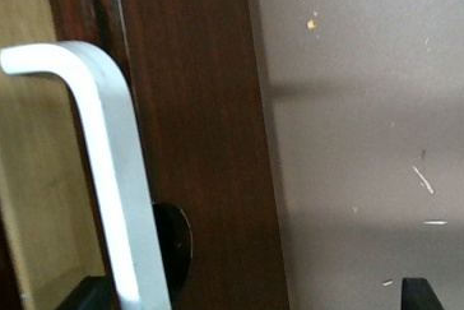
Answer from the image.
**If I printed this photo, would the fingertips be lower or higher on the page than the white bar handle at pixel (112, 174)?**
In the photo, the fingertips appear lower than the white bar handle at pixel (112, 174).

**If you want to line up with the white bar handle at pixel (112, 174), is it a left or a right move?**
Should be left.

